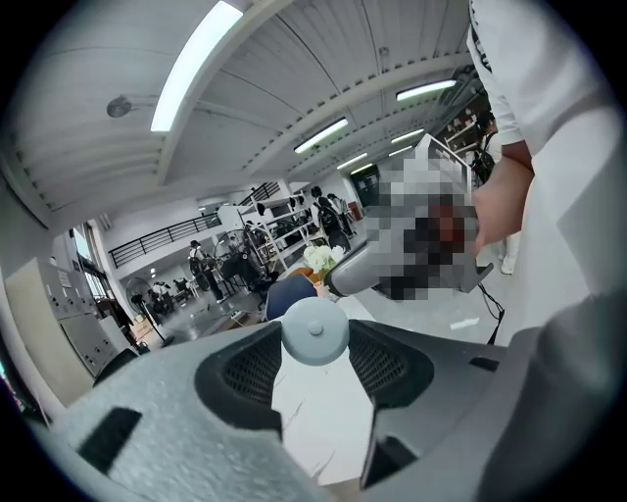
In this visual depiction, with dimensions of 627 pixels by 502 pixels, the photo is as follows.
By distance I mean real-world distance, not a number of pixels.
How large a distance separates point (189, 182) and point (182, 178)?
0.154 m

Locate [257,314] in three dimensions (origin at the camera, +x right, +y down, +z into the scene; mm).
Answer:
(-908, 1055, 2210)

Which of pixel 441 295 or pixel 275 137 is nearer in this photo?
pixel 441 295

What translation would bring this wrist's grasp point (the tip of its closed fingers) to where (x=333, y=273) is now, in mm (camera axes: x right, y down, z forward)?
(10, -33, 15)

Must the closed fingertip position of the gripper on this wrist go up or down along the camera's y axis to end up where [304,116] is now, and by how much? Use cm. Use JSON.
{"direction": "up", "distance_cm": 244.4}

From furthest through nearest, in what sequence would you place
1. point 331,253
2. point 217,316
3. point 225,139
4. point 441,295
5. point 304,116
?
1. point 217,316
2. point 304,116
3. point 225,139
4. point 441,295
5. point 331,253

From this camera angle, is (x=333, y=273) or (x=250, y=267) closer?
(x=333, y=273)

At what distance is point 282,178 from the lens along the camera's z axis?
4.473m

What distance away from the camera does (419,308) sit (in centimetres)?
121.4

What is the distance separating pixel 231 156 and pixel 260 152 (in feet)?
2.120

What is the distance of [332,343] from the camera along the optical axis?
9.0 centimetres

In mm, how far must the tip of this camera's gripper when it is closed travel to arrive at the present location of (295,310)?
25

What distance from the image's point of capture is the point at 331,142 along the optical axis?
371.0 centimetres

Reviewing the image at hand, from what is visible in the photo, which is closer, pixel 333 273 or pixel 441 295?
pixel 333 273

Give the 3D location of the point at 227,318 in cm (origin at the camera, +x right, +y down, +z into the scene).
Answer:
(-149.5, 120.7, 225.2)

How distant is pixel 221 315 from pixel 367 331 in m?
3.223

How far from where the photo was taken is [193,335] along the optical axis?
196.5 cm

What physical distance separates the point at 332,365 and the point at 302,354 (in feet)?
1.348

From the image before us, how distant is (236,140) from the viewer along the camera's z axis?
6.640ft

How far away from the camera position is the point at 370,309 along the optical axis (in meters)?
1.546

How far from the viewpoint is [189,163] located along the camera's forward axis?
1.850 metres

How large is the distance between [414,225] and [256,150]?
348.0cm

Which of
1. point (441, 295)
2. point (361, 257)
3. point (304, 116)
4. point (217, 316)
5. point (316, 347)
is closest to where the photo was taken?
point (316, 347)

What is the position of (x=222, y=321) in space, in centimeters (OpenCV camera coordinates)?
(-156.8, 124.9, 219.6)

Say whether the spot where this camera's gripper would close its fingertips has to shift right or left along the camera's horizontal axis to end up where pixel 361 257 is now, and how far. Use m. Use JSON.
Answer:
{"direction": "right", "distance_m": 0.031}

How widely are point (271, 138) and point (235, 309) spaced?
3410 mm

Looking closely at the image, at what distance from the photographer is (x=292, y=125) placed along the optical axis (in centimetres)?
230.4
